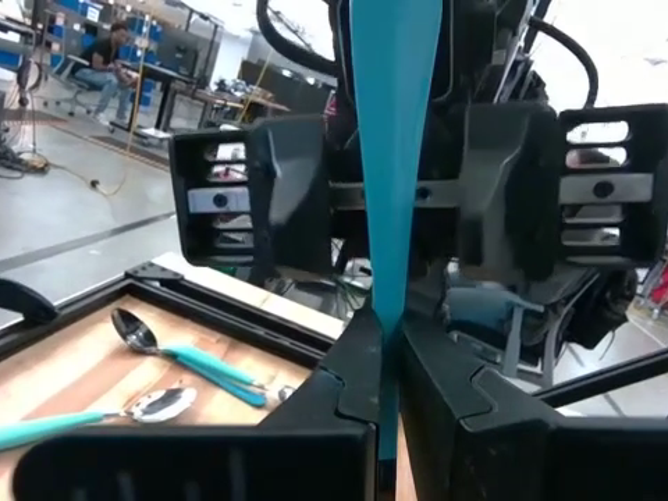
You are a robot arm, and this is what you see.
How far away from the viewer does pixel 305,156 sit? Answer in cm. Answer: About 15.0 centimetres.
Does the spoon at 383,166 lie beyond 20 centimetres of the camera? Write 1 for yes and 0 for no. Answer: 0
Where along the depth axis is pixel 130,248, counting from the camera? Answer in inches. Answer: About 112.1 inches.
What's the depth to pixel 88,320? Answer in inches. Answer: About 20.6 inches.
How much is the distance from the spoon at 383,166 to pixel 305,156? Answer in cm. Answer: About 6.4 centimetres.
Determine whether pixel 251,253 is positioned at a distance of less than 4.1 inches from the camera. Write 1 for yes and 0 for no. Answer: 0
